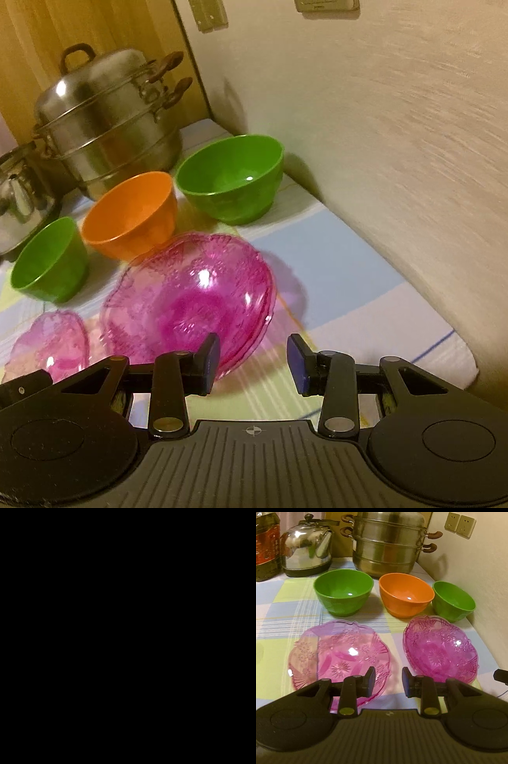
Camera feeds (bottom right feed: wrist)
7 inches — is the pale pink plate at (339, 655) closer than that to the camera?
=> No
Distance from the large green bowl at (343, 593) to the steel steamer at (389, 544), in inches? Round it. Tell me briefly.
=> About 9 inches apart.
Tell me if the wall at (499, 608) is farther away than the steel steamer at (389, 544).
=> No
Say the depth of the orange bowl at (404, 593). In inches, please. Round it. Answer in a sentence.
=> The camera is 17 inches from the orange bowl at (404, 593).
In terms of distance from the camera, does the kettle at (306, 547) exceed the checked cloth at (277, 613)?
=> Yes
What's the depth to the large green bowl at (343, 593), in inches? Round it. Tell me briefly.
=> Looks like 16 inches.
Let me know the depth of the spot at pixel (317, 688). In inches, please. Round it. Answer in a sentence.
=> It's 3 inches away.
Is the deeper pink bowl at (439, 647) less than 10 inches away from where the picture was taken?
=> No
